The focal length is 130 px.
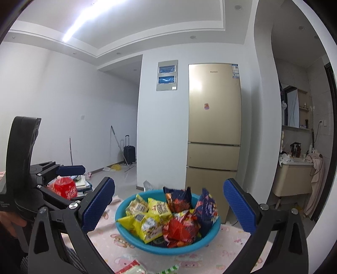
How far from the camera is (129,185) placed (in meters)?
2.262

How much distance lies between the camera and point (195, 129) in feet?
4.019

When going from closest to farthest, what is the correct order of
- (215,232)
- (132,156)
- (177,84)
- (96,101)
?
1. (215,232)
2. (177,84)
3. (96,101)
4. (132,156)

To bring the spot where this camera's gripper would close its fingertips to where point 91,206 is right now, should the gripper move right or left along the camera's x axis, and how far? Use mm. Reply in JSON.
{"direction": "left", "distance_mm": 54}

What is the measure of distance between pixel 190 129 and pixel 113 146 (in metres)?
2.527

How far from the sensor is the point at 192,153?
1.255m

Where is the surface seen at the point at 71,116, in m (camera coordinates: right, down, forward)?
(-1.854, -0.467, 1.944)

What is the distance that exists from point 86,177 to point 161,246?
2.541 meters

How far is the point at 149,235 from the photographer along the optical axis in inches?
10.27

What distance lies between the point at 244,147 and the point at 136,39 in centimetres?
228.3

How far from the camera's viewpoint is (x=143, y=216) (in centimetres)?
30.9

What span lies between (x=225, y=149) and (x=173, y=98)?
3.505 ft

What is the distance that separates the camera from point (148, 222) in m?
0.294

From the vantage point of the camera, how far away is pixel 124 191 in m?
1.974

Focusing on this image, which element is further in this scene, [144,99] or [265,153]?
[144,99]

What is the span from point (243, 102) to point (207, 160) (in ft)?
3.199

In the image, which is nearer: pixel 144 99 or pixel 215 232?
pixel 215 232

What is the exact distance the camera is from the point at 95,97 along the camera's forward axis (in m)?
2.426

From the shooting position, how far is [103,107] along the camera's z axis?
8.848ft

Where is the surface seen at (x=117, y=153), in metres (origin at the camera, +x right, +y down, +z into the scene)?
(-1.363, 0.346, 3.345)

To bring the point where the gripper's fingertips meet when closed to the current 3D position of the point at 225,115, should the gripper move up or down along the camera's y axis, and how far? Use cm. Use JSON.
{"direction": "up", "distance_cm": 27.1}

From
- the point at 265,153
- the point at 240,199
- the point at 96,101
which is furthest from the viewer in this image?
the point at 96,101

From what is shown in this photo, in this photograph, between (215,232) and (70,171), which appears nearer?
(70,171)

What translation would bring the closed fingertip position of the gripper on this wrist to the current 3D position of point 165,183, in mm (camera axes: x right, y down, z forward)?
(-39, 639, 1832)

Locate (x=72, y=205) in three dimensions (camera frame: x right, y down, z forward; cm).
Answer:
(-6.4, 4.4, 6.1)

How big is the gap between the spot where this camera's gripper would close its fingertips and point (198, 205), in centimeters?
28.2

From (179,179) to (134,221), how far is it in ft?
5.370
